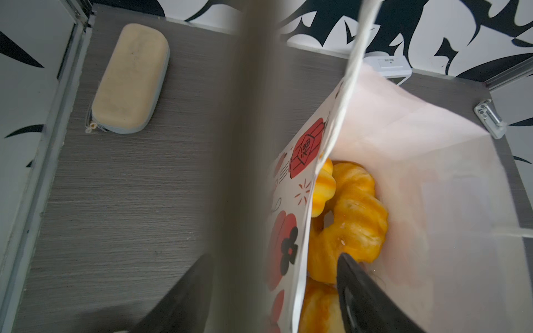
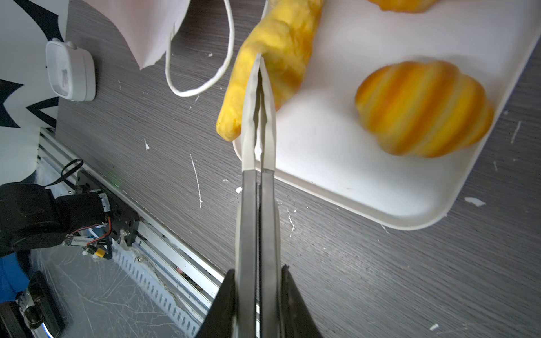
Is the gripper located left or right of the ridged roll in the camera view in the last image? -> left
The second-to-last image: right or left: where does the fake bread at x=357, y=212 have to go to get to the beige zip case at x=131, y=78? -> left
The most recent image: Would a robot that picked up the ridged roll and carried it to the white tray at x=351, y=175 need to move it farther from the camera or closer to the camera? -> farther
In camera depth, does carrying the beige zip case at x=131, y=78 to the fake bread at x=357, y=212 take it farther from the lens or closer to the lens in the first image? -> closer
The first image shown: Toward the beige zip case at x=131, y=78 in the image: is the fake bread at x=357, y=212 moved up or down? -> up
